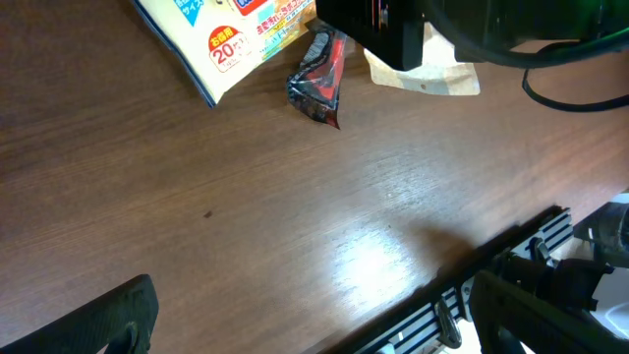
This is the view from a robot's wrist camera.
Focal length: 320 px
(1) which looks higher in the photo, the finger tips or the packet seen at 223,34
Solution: The packet seen at 223,34.
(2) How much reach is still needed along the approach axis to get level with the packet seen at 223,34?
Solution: 24.6 cm.
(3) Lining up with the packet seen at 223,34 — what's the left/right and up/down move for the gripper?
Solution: Left 8.3 cm, then up 6.1 cm.
